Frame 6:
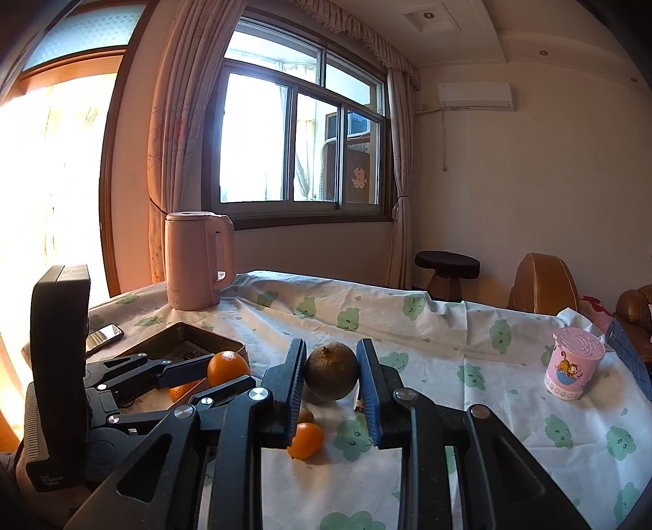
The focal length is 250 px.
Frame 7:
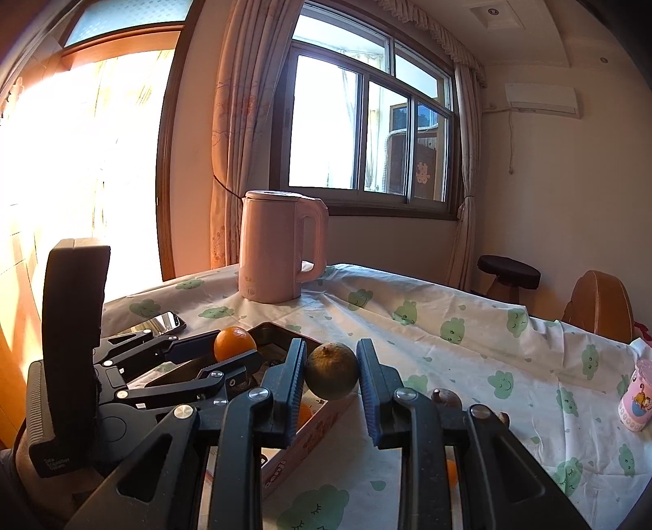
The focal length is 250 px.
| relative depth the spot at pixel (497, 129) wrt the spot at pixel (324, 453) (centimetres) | 156 |
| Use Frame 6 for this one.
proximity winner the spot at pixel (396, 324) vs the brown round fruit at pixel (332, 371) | brown round fruit at pixel (332, 371) |
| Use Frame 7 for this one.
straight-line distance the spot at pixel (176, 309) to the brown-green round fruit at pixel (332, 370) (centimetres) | 44 |
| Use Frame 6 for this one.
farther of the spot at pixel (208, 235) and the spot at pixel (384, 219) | spot at pixel (384, 219) |
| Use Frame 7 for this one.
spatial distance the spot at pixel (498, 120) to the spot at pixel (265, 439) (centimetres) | 294 |
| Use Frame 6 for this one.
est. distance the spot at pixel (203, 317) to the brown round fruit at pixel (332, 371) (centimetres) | 46 |
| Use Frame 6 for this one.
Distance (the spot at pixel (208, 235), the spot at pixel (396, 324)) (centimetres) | 43 |
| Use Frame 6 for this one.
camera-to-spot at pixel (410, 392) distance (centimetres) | 8 |
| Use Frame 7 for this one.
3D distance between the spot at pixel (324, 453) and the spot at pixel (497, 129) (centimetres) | 289 |
